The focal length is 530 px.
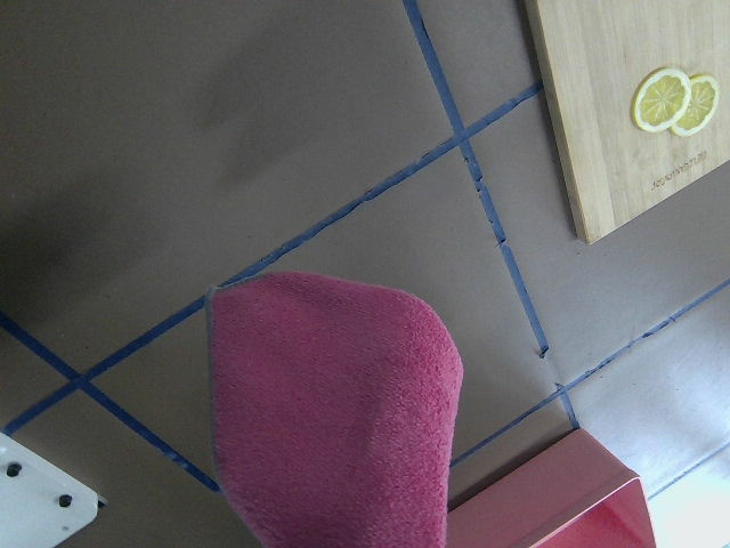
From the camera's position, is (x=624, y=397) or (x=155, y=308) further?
(x=624, y=397)

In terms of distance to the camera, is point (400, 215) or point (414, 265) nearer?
point (400, 215)

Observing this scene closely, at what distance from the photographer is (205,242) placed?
1.431 feet

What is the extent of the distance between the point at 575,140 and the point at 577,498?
0.448 metres

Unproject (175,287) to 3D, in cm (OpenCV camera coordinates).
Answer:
(-16.0, 0.8, 44.5)

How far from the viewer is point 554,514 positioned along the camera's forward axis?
2.185 feet

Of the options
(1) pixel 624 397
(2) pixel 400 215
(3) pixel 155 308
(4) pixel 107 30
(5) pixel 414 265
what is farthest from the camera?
(1) pixel 624 397

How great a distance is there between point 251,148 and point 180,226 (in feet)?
0.275

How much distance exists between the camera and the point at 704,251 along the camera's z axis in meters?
0.652

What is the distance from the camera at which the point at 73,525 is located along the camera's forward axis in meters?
0.519

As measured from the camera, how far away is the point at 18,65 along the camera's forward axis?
0.338 metres

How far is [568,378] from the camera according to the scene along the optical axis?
2.245 ft

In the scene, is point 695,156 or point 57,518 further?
point 695,156

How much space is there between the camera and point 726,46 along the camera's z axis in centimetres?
49.2

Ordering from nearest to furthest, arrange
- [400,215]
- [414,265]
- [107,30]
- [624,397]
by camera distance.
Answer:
[107,30], [400,215], [414,265], [624,397]

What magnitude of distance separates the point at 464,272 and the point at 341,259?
0.136m

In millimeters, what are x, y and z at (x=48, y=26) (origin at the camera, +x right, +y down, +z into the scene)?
(-201, -158, 334)

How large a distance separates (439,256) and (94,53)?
0.331 meters

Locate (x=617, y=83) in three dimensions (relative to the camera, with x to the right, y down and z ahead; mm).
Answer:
(226, -173, 474)

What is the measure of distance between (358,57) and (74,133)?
0.693 feet

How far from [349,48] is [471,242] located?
221mm

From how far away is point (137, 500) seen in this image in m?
0.542

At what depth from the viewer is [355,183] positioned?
455 mm
